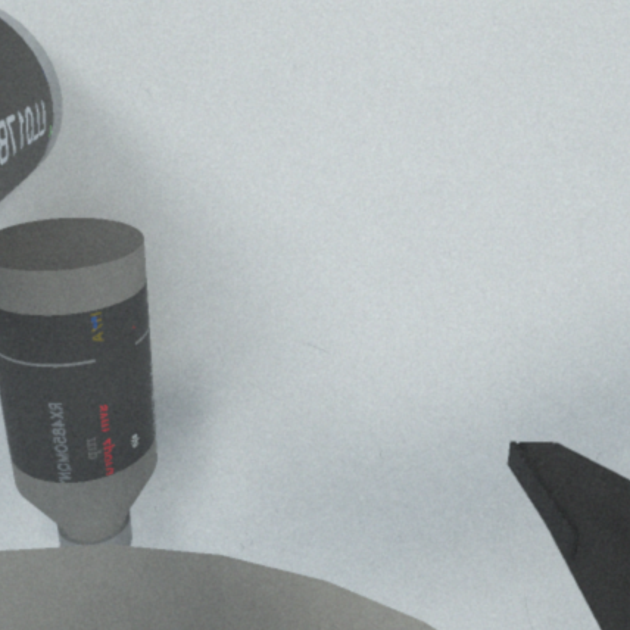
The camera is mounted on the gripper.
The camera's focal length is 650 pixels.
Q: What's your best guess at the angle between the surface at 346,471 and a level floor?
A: 0°
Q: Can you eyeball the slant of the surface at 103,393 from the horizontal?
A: 30°
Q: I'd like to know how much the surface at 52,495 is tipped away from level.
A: 16°
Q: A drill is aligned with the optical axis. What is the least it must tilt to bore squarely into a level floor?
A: 27°
